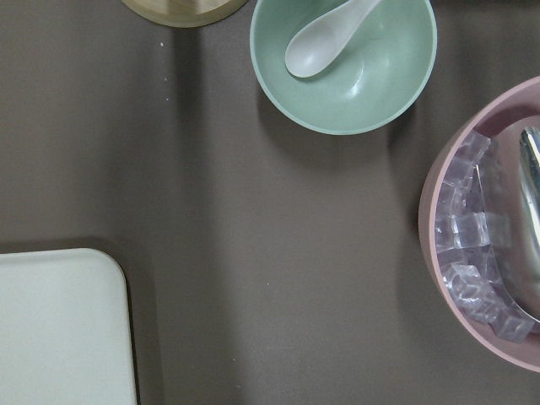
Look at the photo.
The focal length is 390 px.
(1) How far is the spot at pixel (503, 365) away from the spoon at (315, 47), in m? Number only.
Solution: 0.33
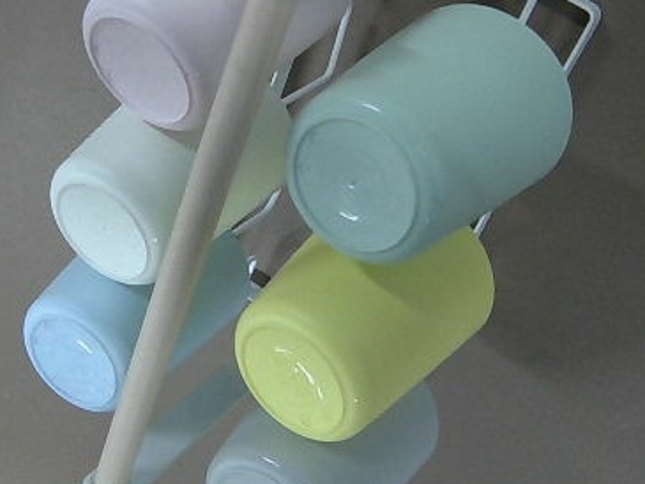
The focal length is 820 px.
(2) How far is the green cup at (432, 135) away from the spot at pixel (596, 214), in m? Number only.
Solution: 0.17
